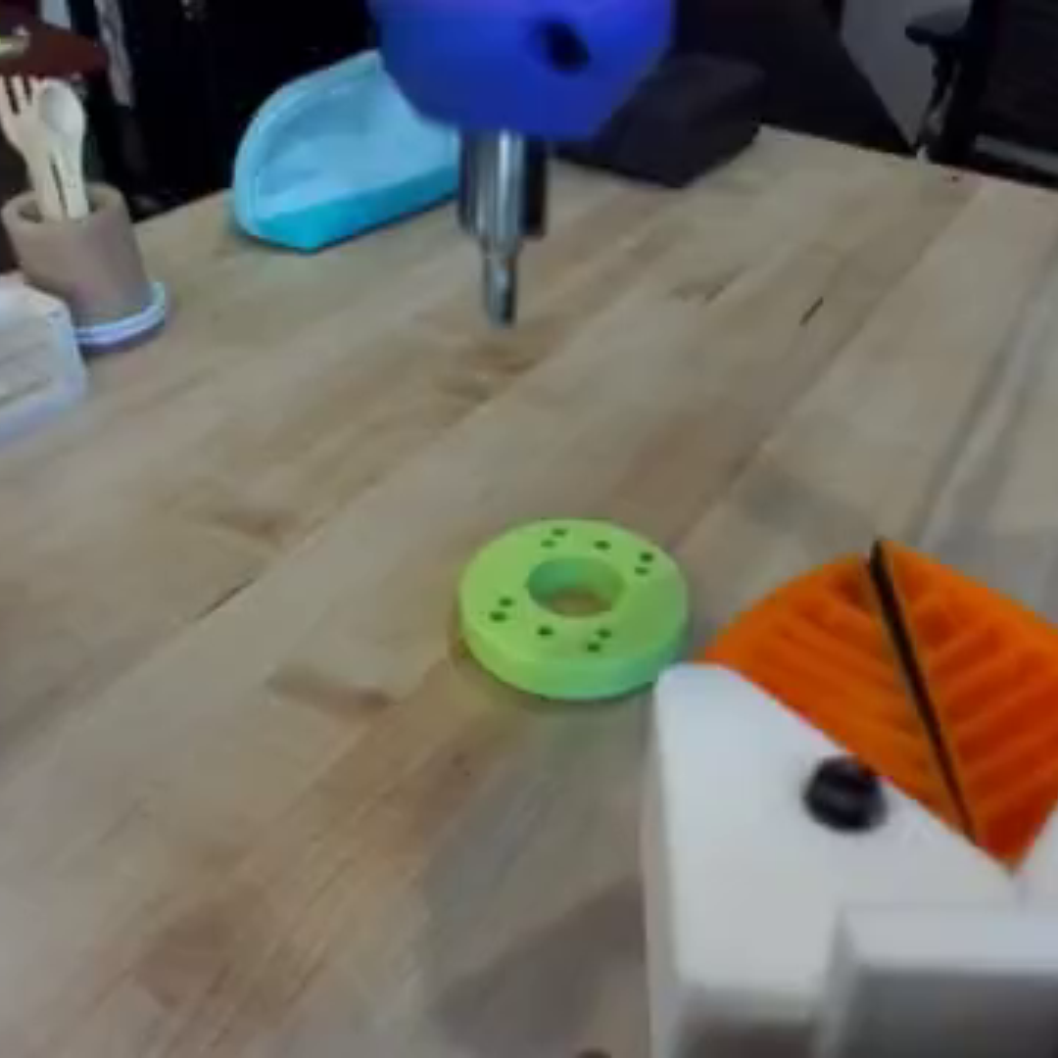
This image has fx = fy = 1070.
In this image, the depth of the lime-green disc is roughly 431 mm.
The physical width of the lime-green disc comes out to 85 mm.
